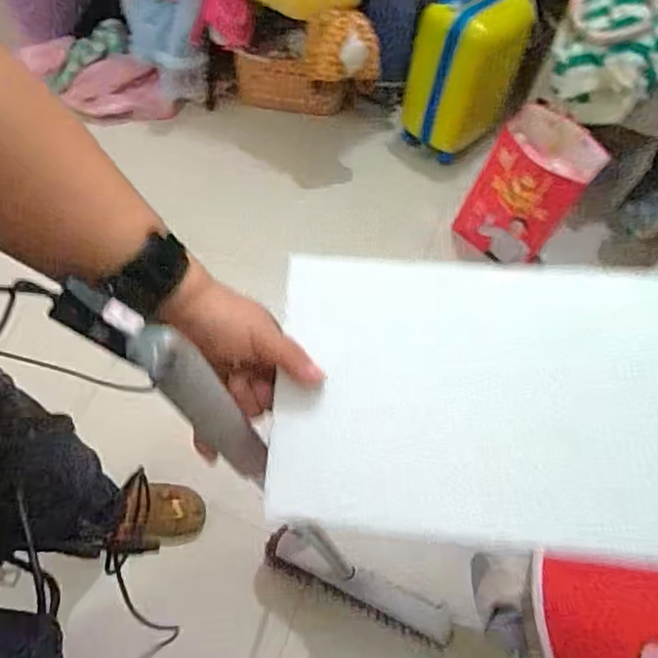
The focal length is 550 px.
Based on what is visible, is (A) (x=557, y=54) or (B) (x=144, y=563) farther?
(A) (x=557, y=54)

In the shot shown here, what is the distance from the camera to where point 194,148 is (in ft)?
5.922

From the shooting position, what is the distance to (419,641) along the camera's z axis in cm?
105.3

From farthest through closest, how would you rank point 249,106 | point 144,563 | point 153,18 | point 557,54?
point 249,106 > point 153,18 > point 557,54 > point 144,563

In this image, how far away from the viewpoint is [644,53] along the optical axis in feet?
4.358

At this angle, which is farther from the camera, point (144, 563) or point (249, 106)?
point (249, 106)

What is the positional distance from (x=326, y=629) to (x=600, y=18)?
1.563m

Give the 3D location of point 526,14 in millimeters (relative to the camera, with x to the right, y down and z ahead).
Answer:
(499, -797, 1382)

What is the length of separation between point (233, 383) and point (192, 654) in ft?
3.208

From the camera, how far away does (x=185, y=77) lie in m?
1.683

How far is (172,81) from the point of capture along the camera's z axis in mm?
1700

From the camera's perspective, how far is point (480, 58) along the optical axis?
1501 millimetres

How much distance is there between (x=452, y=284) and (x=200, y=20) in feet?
4.845

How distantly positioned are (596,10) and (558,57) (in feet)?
0.500

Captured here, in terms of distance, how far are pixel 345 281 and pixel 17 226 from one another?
23.5 centimetres

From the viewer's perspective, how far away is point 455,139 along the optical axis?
1.701 m

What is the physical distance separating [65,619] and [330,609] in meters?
0.511

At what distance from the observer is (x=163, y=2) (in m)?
1.527

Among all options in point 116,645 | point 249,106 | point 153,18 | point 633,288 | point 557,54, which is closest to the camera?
point 633,288

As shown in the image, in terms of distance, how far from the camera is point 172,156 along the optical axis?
1.814m

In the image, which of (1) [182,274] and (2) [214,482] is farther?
(2) [214,482]

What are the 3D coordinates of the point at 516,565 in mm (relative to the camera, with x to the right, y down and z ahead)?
(305, 384, 919)

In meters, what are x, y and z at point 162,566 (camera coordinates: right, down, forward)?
(-0.354, 0.504, 1.189)
